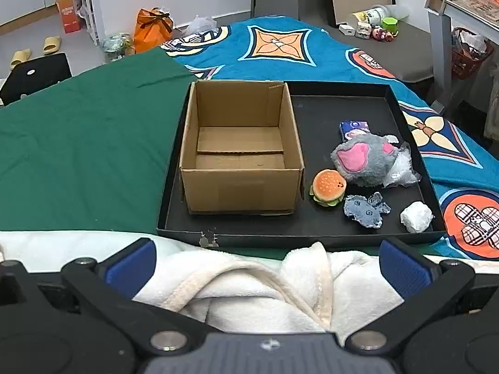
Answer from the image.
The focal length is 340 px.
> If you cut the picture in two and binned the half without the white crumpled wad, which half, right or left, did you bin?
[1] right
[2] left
[2]
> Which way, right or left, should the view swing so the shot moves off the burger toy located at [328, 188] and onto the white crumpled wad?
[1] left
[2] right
[2]
